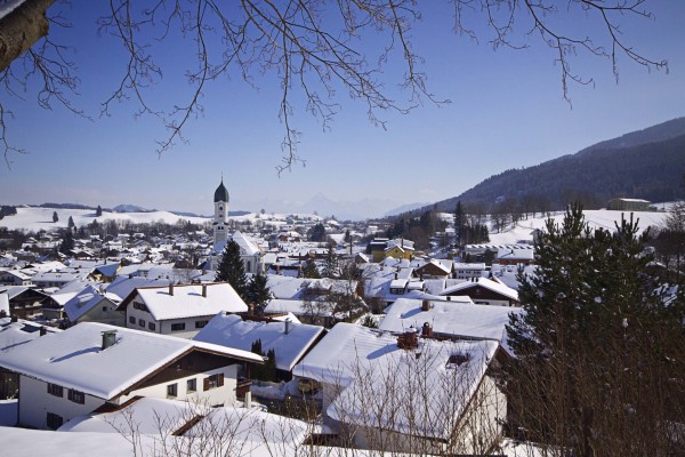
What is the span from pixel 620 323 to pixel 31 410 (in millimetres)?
17204

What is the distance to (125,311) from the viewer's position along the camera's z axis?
31.0 metres

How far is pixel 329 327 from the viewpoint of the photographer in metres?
31.0

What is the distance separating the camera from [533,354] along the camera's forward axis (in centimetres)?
561

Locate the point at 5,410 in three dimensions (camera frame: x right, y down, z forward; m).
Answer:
(-12.20, 6.58, 15.23)

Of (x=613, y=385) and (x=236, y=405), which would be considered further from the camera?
(x=236, y=405)

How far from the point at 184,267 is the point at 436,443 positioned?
64503 millimetres

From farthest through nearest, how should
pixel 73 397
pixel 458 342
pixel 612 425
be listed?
pixel 73 397, pixel 458 342, pixel 612 425

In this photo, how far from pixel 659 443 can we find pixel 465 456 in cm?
146

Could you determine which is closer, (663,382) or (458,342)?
(663,382)

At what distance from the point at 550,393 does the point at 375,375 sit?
7.07m

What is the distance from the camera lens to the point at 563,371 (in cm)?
416

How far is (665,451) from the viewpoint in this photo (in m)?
3.26

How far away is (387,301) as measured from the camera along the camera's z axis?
40.6m

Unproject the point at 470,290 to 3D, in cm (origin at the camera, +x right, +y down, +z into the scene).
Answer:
(1103, 534, 3619)

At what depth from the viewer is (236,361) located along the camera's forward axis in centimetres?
1516

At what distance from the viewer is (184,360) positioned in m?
13.6

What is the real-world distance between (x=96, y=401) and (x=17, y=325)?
19.7 meters

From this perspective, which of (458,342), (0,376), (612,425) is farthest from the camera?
(0,376)

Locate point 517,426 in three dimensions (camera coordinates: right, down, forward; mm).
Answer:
(2029, 2294, 4879)

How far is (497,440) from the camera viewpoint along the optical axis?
3.71m

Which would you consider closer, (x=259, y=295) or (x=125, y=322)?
(x=125, y=322)

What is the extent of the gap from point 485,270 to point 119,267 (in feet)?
197
